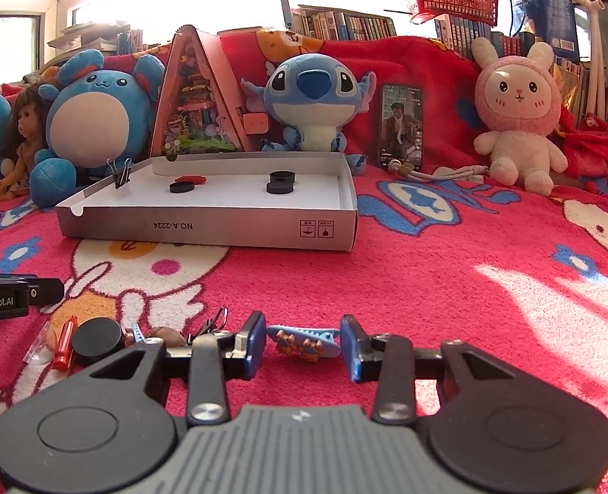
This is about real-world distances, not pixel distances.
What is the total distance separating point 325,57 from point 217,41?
19.1 centimetres

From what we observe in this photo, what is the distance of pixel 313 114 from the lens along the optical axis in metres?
0.436

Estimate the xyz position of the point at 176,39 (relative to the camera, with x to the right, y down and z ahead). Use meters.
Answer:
(-0.192, -0.312, 0.381)

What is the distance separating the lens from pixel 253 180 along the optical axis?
42.9 centimetres

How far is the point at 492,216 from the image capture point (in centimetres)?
32.2

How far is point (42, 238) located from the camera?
10.70 inches

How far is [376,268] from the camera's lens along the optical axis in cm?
24.0

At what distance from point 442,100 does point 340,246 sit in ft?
1.416

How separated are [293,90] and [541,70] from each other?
1.407 feet

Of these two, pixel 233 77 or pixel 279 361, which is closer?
pixel 279 361

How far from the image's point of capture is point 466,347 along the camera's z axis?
82mm

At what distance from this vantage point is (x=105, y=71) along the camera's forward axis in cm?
41.8

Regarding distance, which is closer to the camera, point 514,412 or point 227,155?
point 514,412

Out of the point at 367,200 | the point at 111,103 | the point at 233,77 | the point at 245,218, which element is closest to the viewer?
the point at 245,218

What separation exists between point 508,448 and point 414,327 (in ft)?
0.472

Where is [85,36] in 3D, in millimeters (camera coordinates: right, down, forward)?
(-489, -468, 473)

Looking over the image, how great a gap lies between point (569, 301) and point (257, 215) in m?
0.262

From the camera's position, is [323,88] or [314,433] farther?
[323,88]

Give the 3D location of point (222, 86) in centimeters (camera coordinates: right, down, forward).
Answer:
(-12.3, -24.3, 43.3)

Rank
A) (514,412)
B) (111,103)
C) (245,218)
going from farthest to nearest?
(111,103), (245,218), (514,412)

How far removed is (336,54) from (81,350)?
0.579 meters

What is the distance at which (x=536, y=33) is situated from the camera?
434 millimetres

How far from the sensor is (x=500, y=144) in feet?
1.489
